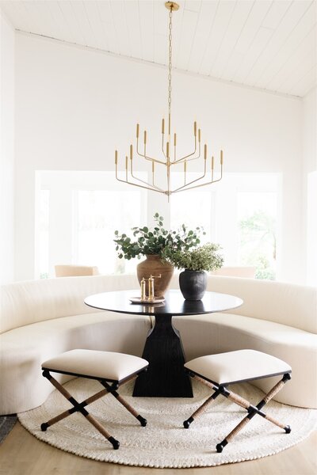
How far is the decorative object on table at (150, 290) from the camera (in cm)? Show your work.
Edges: (129, 299), (164, 299)
Actual size ≈ 24.8 cm
Size in the image = 164 - 129 = 35 px
Focal length ≈ 450 px
Depth = focal length × actual size / size in the image = 450 × 24.8 / 35 = 318.9 cm
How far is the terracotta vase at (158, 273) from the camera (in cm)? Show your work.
Edges: (137, 265), (169, 284)
Actual size ≈ 27.0 cm
Size in the image = √((169 - 137)² + (284 - 265)²) = 37 px
Depth = focal length × actual size / size in the image = 450 × 27.0 / 37 = 328.4 cm
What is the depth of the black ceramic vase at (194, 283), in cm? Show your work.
Edges: (192, 270), (192, 301)
Actual size ≈ 22.7 cm
Size in the image = 301 - 270 = 31 px
Depth = focal length × actual size / size in the image = 450 × 22.7 / 31 = 329.5 cm
